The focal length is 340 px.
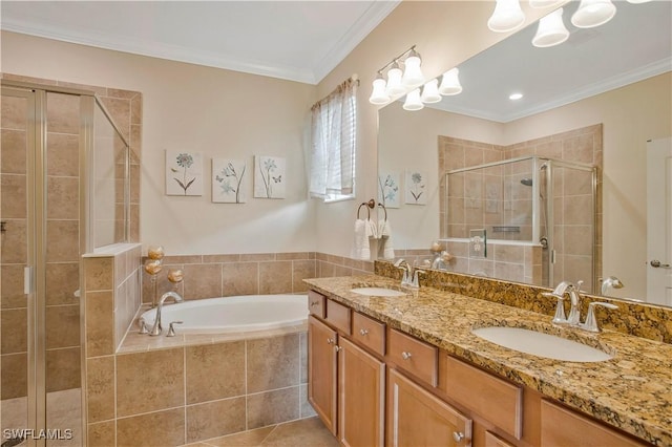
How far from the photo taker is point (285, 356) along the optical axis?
2.21 m

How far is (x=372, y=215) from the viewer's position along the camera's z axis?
2473mm

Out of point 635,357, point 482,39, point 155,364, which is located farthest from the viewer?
point 155,364

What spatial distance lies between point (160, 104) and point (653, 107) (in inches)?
124

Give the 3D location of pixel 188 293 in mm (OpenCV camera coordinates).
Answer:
(-1291, 611, 2969)

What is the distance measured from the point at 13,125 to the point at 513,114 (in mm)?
2450

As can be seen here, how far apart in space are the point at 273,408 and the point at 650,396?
79.0 inches

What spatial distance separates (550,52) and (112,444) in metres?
2.82

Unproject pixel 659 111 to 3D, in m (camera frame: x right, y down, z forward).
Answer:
(0.99, -0.34, 1.03)

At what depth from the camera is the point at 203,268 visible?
9.95 ft

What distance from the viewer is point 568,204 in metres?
1.27

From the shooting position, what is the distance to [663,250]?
3.34 feet

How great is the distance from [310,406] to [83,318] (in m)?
1.45

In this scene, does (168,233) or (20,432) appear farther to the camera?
(168,233)

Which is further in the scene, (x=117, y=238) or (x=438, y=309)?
(x=117, y=238)

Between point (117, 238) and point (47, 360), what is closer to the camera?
point (47, 360)

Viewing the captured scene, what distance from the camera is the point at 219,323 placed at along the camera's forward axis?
2934 millimetres

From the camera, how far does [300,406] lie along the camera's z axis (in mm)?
2238

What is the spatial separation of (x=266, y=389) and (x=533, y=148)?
6.60 feet

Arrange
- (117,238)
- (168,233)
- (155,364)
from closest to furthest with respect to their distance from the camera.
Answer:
(155,364) < (117,238) < (168,233)

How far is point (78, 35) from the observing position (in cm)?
262

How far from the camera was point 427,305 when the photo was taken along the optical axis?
148 centimetres

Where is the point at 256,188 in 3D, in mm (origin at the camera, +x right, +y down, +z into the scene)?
(-751, -333, 3213)
